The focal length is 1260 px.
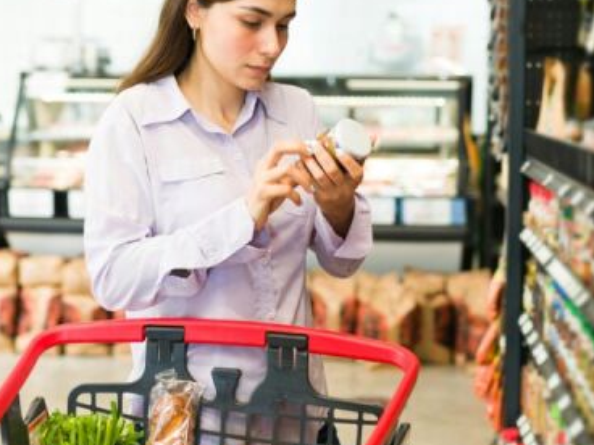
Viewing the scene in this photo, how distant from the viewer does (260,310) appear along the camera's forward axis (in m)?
2.40

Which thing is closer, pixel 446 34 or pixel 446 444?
pixel 446 444

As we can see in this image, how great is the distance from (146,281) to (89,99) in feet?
16.7

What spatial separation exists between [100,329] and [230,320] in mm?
234

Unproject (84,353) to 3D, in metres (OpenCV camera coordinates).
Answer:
(-1.16, 0.72, 6.87)

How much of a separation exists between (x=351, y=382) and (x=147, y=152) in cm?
405

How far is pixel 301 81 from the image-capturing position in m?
7.07

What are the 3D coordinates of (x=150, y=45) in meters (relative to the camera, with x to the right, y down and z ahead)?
(-0.29, -0.35, 2.48)

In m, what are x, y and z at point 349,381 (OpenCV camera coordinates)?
(0.26, 0.79, 6.29)

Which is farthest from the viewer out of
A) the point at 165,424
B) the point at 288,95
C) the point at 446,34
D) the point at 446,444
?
the point at 446,34

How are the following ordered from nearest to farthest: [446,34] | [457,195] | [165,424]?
[165,424] < [457,195] < [446,34]

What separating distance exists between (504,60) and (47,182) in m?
3.44

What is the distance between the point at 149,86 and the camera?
241 centimetres

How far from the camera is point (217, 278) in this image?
2.38m

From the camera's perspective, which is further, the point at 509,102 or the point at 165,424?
the point at 509,102

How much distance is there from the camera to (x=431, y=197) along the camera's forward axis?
6.84 meters

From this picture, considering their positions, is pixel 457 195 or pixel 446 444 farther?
pixel 457 195

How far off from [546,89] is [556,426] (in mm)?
1030

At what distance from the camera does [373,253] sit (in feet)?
22.8

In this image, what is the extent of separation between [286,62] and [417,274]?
2544 millimetres

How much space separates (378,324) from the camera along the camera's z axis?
6.55m

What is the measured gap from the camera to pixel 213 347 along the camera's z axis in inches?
90.8

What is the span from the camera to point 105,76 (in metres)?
7.23
